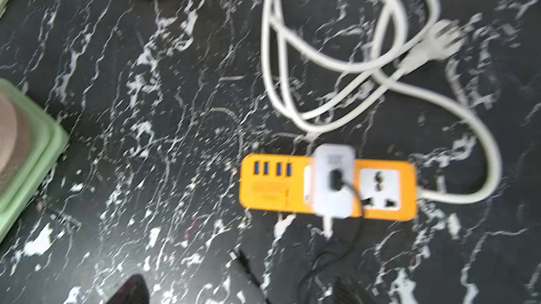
| the orange power strip left/right of gripper | Right. |
| jaw tips to the orange power strip forward along the gripper's pointing direction | 15.2 cm. |
